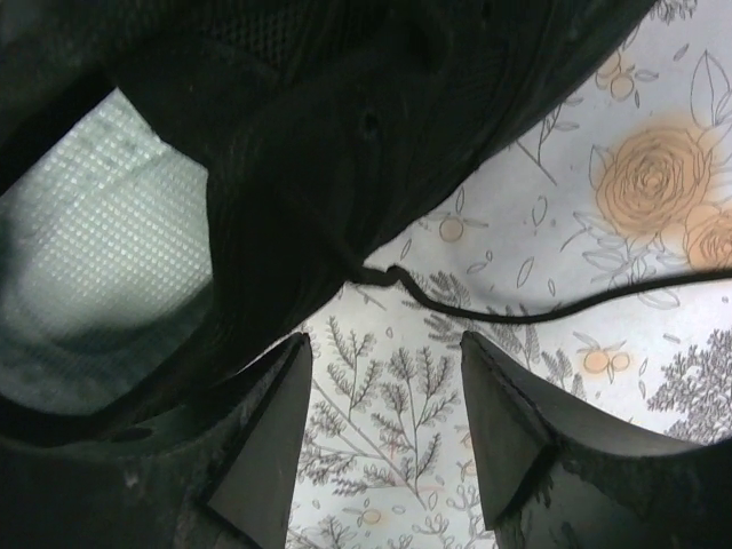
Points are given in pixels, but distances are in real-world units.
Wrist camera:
Input: Based on this photo, what's the distance between pixel (367, 331) and pixel (511, 460)?
Output: About 113 millimeters, straight-line.
Input: Based on this photo, what's the distance between pixel (102, 140) and pixel (247, 132)?
Output: About 73 millimeters, straight-line.
Input: Based on this photo, what's the distance between pixel (399, 162) and pixel (201, 412)?
Output: About 56 millimeters, straight-line.
Input: Compare pixel (247, 132) with pixel (102, 140): which one is closer to the camera?
Output: Pixel (247, 132) is closer to the camera.
Input: Need to know the nearer one: pixel (399, 162) or pixel (367, 331).
Output: It looks like pixel (399, 162) is nearer.
Input: What distance is pixel (726, 225) from the camera at?
Output: Looks like 185 millimeters.
Input: Guess how far pixel (201, 412) is from the lens.
Output: It's roughly 87 millimeters from the lens.
